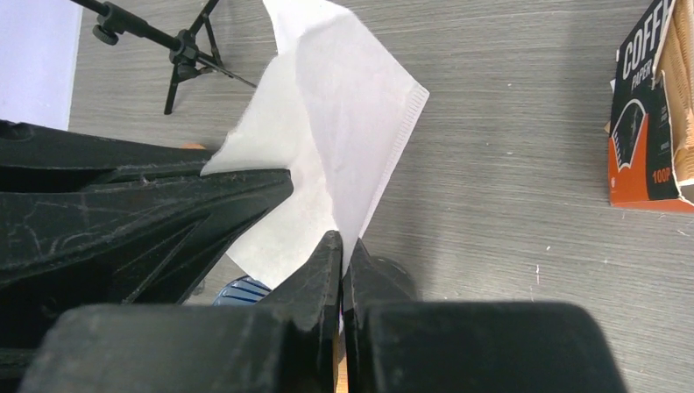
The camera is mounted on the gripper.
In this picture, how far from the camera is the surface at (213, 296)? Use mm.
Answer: The surface at (213, 296) sits about 486 mm away.
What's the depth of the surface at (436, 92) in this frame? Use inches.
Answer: Around 15.0 in.
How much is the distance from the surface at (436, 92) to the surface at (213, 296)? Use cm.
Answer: approx 36.5 cm
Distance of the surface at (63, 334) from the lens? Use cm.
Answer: The surface at (63, 334) sits about 3.3 cm away.
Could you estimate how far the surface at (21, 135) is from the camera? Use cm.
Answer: Looks like 8.7 cm.
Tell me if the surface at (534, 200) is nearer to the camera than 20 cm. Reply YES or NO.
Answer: NO
